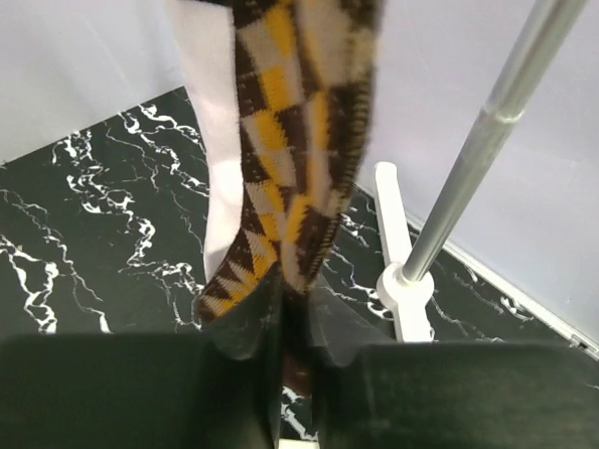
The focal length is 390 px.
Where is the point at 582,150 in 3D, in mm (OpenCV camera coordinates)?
(278, -73, 379)

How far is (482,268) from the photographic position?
19.40 inches

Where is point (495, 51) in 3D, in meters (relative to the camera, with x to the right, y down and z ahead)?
(0.194, -0.171, 0.383)

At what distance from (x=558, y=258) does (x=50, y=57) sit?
25.55 inches

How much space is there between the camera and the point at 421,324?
1.334 ft

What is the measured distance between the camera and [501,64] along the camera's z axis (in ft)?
1.268

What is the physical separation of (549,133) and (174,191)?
1.410 ft

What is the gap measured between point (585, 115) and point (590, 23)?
0.080 metres

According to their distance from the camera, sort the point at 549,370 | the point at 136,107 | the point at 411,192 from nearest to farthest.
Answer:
the point at 549,370
the point at 411,192
the point at 136,107

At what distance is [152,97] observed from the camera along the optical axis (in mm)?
610

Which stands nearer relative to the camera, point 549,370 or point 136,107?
point 549,370

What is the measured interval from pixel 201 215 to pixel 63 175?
189 millimetres

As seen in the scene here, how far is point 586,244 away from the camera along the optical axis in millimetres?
427

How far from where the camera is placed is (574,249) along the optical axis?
43.9 centimetres

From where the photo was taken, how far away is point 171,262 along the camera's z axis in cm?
44.2

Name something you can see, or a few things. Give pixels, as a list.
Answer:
- checked sock [289,129]

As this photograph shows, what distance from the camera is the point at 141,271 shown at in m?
0.431

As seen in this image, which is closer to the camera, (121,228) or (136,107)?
(121,228)
